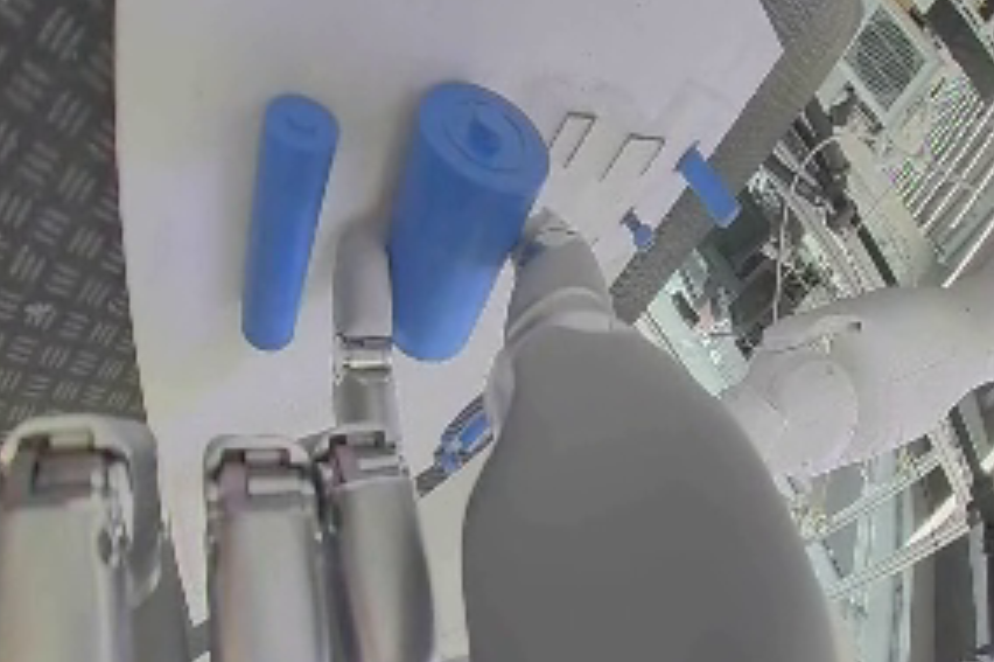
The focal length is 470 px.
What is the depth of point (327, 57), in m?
0.082
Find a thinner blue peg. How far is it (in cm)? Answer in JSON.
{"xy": [285, 215], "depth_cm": 8.3}
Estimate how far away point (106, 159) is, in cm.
6.8
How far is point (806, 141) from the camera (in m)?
0.593
